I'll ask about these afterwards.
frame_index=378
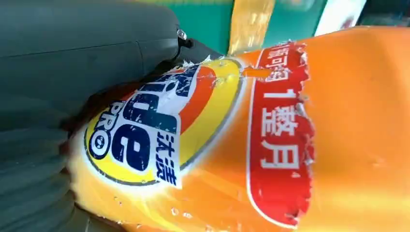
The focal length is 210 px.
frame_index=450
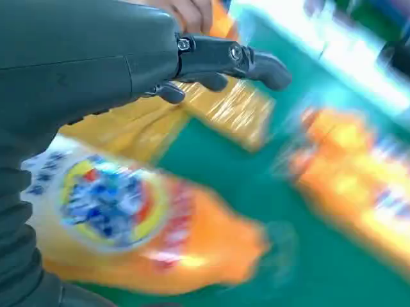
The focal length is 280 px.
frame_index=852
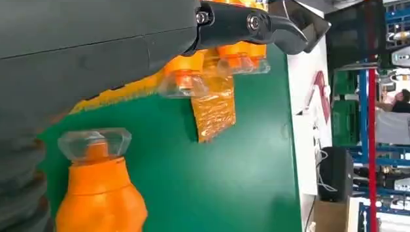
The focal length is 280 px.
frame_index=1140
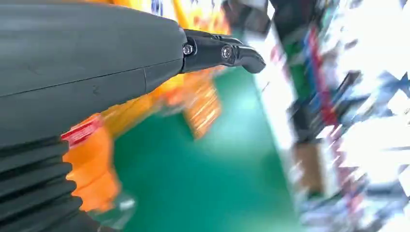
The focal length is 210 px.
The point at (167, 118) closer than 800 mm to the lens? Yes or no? yes
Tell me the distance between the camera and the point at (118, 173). 278 mm
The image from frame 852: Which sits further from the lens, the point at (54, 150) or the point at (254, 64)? the point at (254, 64)
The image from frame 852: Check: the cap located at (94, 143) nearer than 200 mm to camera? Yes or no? no
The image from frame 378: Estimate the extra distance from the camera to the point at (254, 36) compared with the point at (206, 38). 76 mm
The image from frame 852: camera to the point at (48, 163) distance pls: 283 mm
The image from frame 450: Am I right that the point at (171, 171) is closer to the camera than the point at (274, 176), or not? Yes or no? yes
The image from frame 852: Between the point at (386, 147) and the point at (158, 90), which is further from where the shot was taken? the point at (386, 147)
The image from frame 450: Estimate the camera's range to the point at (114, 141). 293 mm
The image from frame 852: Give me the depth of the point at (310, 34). 601 mm
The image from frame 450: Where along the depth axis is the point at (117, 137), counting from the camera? 298 mm
